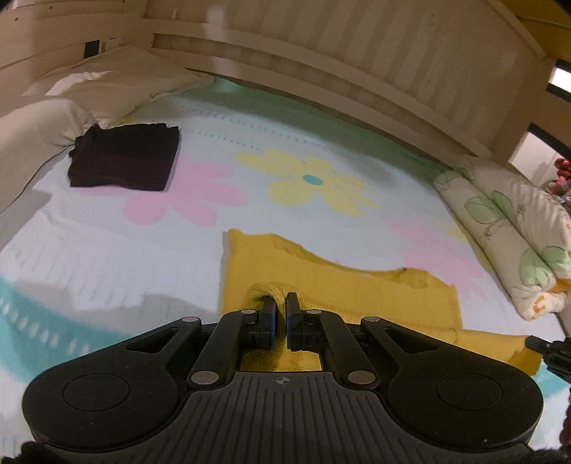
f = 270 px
Depth-wise, which is further back, the spot at (x=248, y=206) or the spot at (x=304, y=124)?
(A) the spot at (x=304, y=124)
(B) the spot at (x=248, y=206)
Answer: (A)
camera to the spot at (x=108, y=178) distance pls
(A) 121cm
(B) 36cm
(C) 66cm
(D) 20cm
Answer: (B)
Where along the depth axis is the spot at (x=299, y=343), counting from the camera?
(A) 17cm
(B) 10cm
(C) 52cm
(D) 30cm
Answer: (B)
Which is farther away in this picture, the spot at (x=83, y=144) or the spot at (x=406, y=56)?
(A) the spot at (x=406, y=56)
(B) the spot at (x=83, y=144)
Answer: (A)
Camera-to-spot at (x=147, y=232) range?
(A) 49cm
(B) 71cm
(C) 104cm
(D) 33cm
Answer: (D)
What's the straight distance from the spot at (x=147, y=232) over to the spot at (x=299, y=343)?
(A) 14cm
(B) 31cm
Answer: (B)
